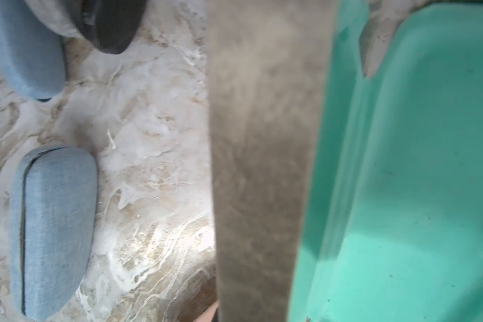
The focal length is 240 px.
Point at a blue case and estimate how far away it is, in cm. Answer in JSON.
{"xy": [53, 199], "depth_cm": 18.9}
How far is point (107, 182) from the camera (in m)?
0.242
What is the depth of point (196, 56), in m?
0.212
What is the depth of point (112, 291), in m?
0.278
